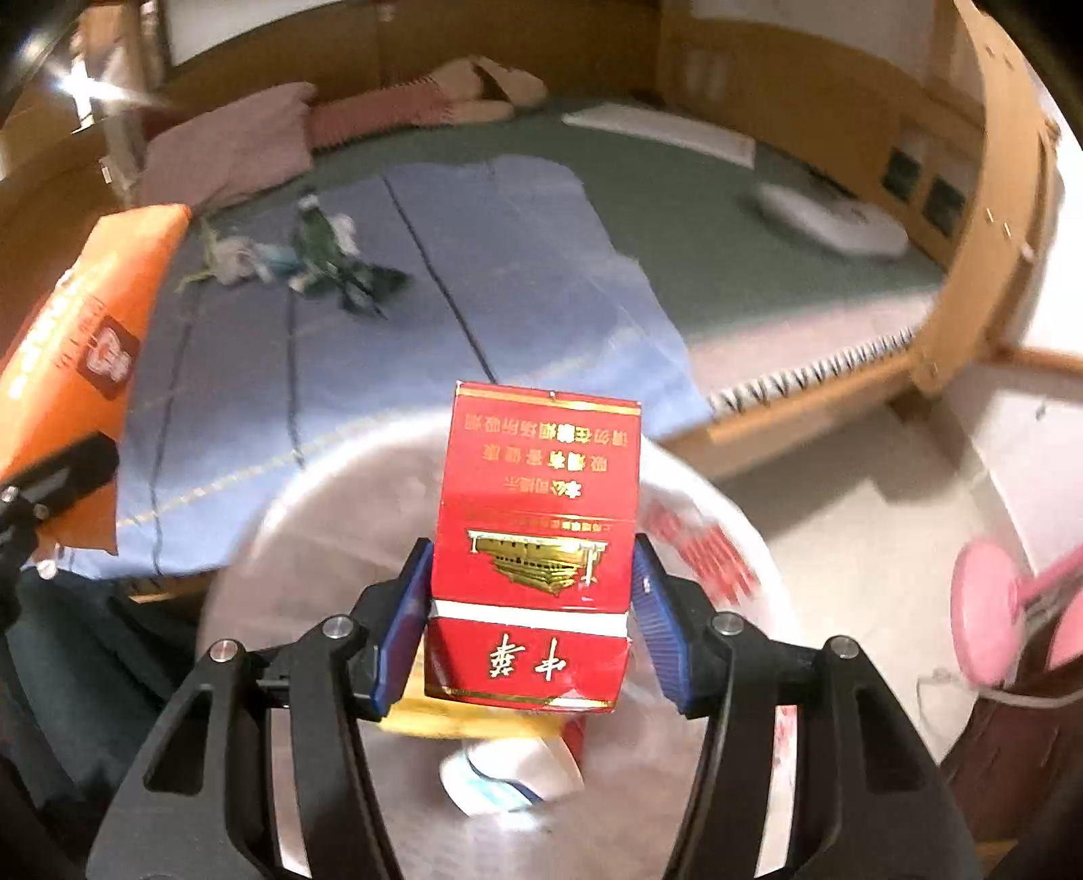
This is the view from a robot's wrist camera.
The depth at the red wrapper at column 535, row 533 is 0.106 metres.
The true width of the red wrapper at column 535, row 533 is 0.051 metres.
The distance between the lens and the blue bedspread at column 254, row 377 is 0.326 metres.
